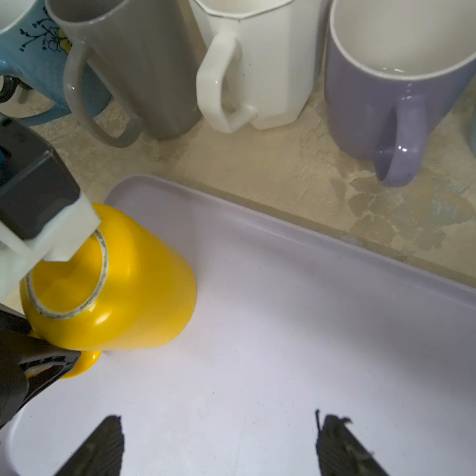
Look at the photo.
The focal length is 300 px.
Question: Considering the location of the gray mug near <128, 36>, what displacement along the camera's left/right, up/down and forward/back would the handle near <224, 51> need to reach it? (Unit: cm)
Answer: left: 6.0 cm, up: 2.5 cm and forward: 2.5 cm

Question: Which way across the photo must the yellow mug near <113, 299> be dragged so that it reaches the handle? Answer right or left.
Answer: right

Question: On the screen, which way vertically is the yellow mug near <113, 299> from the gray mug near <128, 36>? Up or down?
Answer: down

